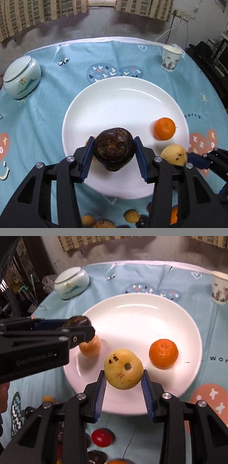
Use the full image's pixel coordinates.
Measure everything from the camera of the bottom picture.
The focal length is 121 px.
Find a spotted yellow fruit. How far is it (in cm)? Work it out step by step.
Pixel: (123, 371)
Endpoints: (108, 355), (137, 384)
Span in the image = sqrt((137 - 108)^2 + (384 - 355)^2) = 41 px
Real span: about 3.6 cm
Distance = focal length * real span / span in the image = 121 * 3.6 / 41 = 10.6 cm
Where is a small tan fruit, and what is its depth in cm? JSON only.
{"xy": [90, 348], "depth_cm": 20.5}
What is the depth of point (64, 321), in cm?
14.9
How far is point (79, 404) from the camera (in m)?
0.066
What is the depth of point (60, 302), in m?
0.383
